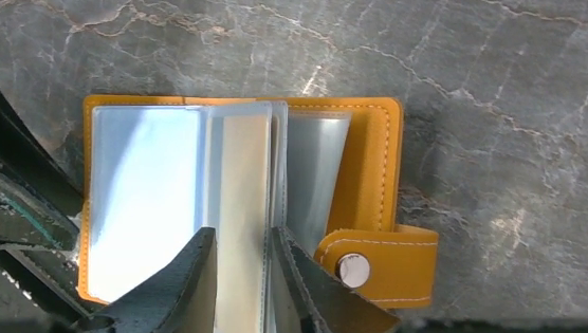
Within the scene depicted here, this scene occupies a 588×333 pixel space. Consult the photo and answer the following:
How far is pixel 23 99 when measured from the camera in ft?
0.781

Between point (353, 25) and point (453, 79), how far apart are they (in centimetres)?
4.2

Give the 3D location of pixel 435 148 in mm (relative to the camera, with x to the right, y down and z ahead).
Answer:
(50, -6, 171)

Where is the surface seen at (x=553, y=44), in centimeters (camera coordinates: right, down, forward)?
(8.4, -3.9, 15.9)

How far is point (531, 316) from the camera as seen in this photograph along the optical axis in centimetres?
16.2

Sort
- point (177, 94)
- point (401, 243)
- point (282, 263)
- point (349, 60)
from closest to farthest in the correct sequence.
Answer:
point (282, 263), point (401, 243), point (349, 60), point (177, 94)

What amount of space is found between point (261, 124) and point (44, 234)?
111mm

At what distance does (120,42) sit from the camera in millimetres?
215

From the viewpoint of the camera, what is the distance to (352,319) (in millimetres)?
75

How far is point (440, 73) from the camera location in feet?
0.557

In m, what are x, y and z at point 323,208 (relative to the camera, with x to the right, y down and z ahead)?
(0.010, 0.016, 0.169)

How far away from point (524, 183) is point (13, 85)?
252mm

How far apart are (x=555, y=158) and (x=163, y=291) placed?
13.5 cm

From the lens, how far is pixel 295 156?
173mm

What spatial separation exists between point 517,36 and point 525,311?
93 mm

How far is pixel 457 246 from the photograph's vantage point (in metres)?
0.169

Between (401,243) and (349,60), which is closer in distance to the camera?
(401,243)

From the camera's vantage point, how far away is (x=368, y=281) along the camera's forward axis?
0.147m

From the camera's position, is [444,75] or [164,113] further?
[164,113]

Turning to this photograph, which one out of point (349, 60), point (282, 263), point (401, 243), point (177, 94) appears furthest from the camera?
point (177, 94)

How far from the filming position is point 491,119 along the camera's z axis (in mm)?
165

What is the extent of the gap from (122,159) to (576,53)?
0.590 feet

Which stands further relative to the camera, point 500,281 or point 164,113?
point 164,113
